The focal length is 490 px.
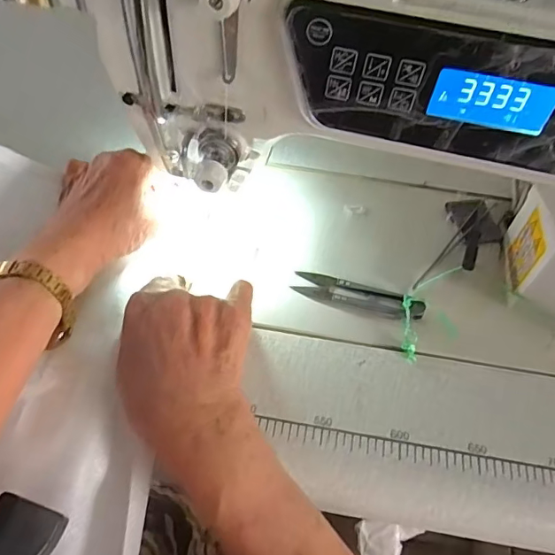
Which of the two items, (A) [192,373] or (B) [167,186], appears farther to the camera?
(B) [167,186]

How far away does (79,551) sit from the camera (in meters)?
0.269

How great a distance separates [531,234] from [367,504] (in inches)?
8.88

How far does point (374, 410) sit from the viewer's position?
0.328m

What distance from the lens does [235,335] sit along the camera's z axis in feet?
0.988

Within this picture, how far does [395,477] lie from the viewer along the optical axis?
304mm

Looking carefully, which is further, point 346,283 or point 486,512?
point 346,283

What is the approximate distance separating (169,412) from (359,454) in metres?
0.125

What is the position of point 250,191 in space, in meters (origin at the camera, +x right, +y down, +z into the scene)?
(-0.023, -0.075, 0.432)

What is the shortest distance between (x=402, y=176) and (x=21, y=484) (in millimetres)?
384

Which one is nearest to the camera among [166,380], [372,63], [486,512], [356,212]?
[372,63]

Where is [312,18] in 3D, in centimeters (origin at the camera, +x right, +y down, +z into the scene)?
(1.5, -11.6, 22.3)

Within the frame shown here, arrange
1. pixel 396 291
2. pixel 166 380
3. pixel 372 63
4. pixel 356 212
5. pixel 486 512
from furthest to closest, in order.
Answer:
pixel 356 212
pixel 396 291
pixel 486 512
pixel 166 380
pixel 372 63

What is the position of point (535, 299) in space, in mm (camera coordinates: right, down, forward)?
(189, 16, 361)

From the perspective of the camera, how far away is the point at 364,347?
0.354 metres

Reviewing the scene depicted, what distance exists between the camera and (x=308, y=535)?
250 mm

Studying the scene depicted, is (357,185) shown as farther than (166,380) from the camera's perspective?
Yes

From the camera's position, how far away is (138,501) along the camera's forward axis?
0.283m

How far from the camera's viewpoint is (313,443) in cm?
31.3

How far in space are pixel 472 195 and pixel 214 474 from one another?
13.33 inches

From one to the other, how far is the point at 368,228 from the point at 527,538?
24.9 centimetres

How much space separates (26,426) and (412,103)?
28.1 cm

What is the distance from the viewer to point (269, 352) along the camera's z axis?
34.7cm
